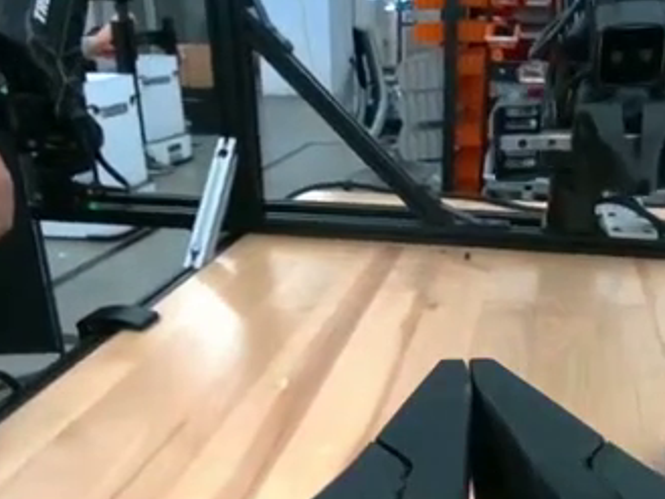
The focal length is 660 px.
<question>Tell me how far into the scene pixel (419,39) sits, measured from the camera. Answer in feet.</question>
<answer>9 ft</answer>
<question>Kindly provide the distance between pixel (459,116) and pixel (7,334). Answer in feet.</question>
<answer>6 ft</answer>
<question>What's the spatial distance between pixel (318,324) and pixel (419,39), in feet?</question>
<answer>8 ft</answer>
<question>Do you think pixel (7,334) or pixel (459,116) is closer to the camera?</question>
<answer>Pixel (7,334)</answer>
<question>So which is further, pixel (581,342) or pixel (340,5)?</question>
<answer>Pixel (340,5)</answer>
<question>What distance separates pixel (318,324) from the camera, in feet?</question>
<answer>2 ft</answer>
<question>Could you tell me how far apart pixel (340,5) and pixel (581,342) really are, in feet?</question>
<answer>15 ft</answer>
<question>is the camera less than 5 ft away from pixel (247,7)
Write 1 for yes and 0 for no.</question>
<answer>1</answer>
